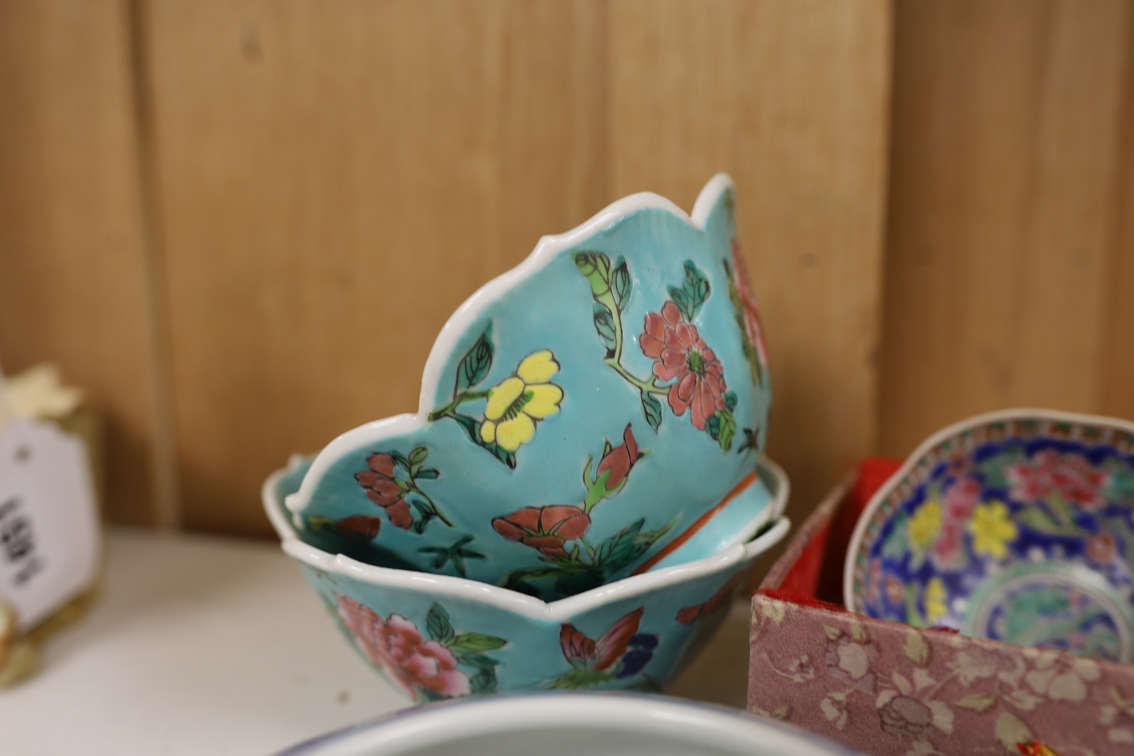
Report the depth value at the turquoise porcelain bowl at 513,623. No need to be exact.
approx. 0.28 metres
